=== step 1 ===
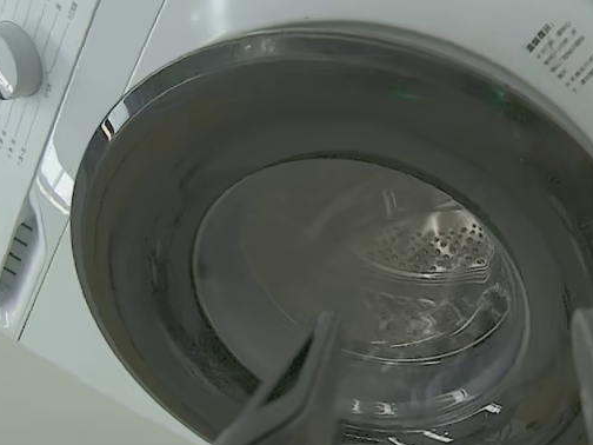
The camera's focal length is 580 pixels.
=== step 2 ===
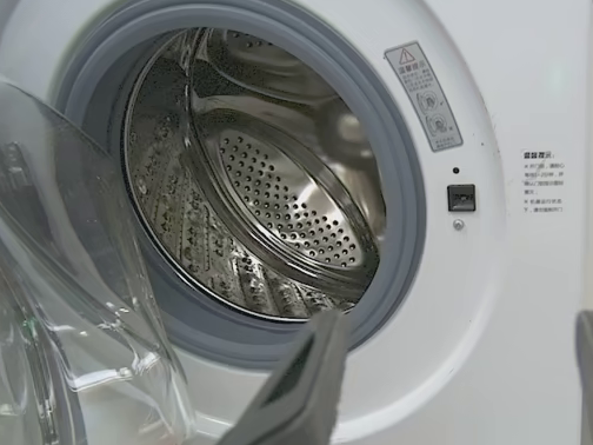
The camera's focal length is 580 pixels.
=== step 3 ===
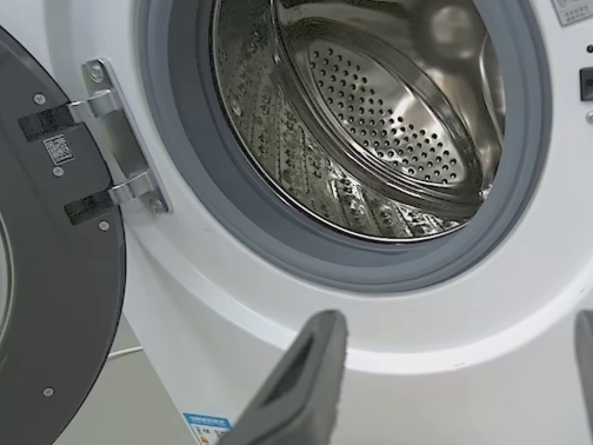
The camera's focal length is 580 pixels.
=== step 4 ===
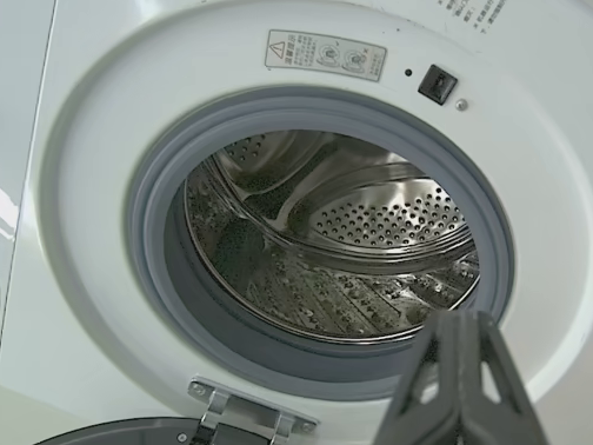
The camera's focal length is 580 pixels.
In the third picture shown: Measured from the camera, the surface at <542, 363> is 18.1 inches away.
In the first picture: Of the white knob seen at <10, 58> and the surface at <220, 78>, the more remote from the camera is the white knob seen at <10, 58>.
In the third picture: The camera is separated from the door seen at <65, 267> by 21.7 inches.
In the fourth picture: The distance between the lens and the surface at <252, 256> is 36.7 inches.
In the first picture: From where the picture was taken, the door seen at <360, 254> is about 22.0 inches away.
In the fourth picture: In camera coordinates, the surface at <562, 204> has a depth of 17.5 inches.
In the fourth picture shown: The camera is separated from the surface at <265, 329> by 26.2 inches.
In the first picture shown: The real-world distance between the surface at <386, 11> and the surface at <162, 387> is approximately 16.4 inches.
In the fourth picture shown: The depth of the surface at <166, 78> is 18.4 inches.
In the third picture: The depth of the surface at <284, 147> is 34.1 inches.
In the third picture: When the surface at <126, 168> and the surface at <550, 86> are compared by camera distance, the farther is the surface at <126, 168>.
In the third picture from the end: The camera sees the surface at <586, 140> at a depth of 15.3 inches.
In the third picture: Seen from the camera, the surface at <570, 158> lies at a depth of 15.6 inches.
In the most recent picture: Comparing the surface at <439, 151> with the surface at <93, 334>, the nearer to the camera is the surface at <439, 151>.
